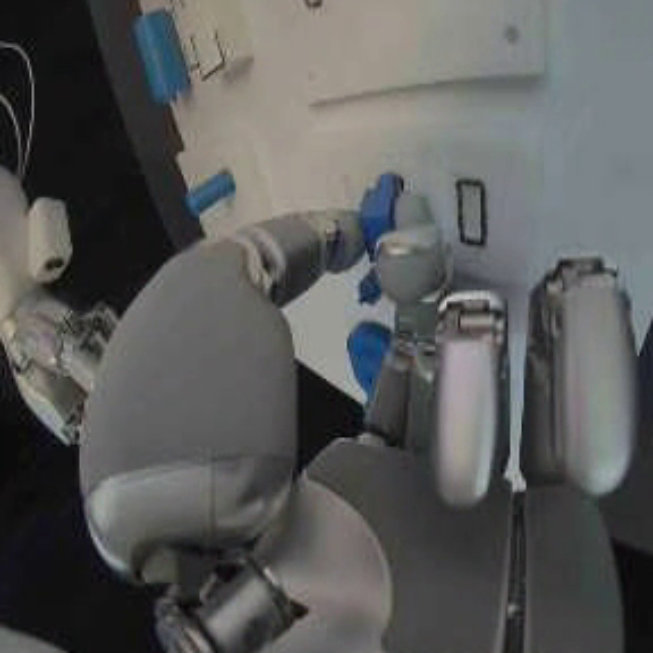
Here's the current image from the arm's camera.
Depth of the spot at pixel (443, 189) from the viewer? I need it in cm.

~11.4 centimeters

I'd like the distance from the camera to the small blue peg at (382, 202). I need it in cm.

~12.0 centimeters

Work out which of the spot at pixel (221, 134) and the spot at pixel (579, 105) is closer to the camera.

the spot at pixel (579, 105)

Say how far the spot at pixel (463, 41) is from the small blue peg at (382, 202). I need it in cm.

~6.0 centimeters

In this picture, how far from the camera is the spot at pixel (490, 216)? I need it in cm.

~10.5 centimeters

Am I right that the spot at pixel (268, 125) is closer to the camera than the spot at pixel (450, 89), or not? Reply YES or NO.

NO

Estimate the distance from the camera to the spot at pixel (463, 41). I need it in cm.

~7.5 centimeters

